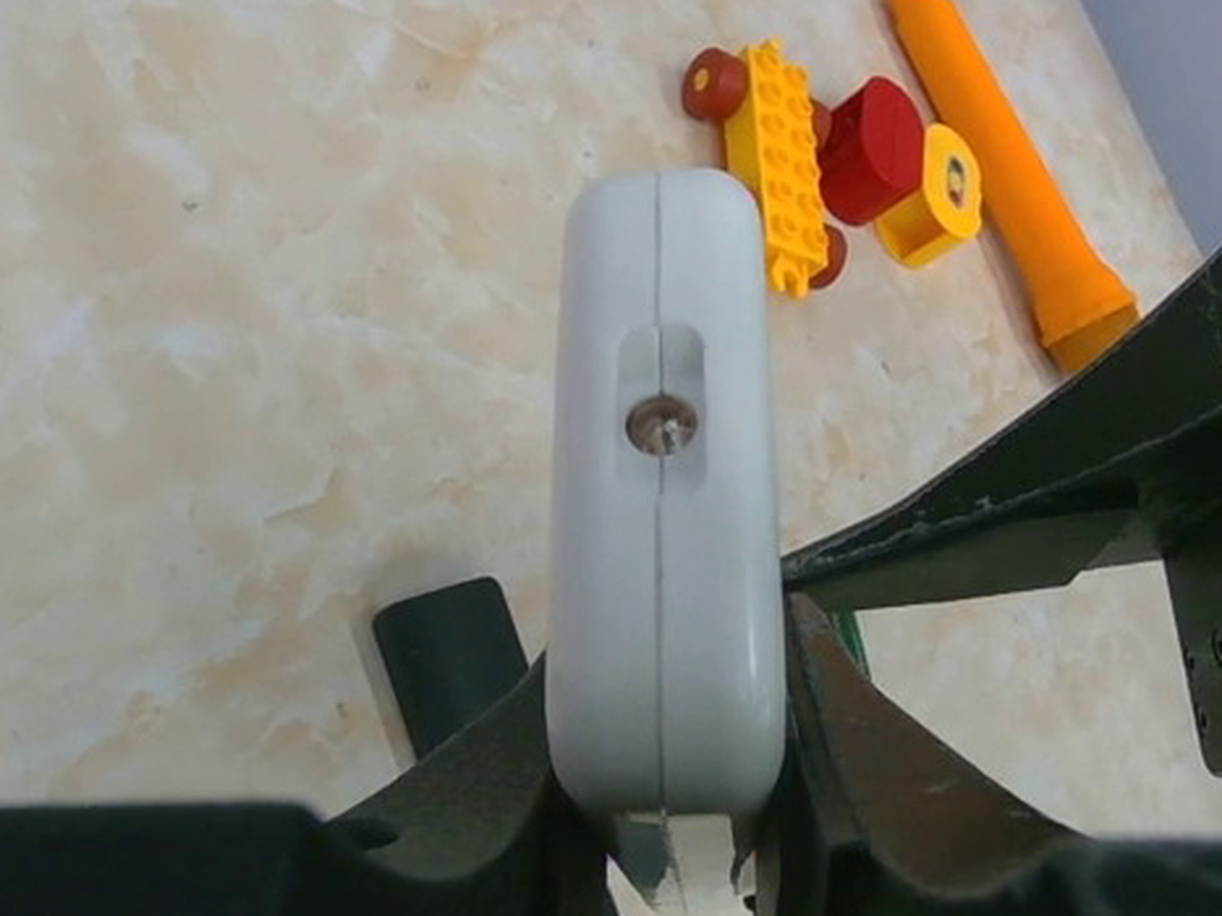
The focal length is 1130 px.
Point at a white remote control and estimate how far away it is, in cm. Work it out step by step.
Pixel: (663, 501)
Endpoints: (553, 541), (778, 532)
Apparent size = √((778 - 553)² + (541 - 532)²) = 225 px
Actual size ≈ 1.8 cm
Depth = focal length · actual size / apparent size = 1130 · 1.8 / 225 = 9.0 cm
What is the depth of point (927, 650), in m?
0.448
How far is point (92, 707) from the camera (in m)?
0.260
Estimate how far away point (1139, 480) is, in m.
0.157
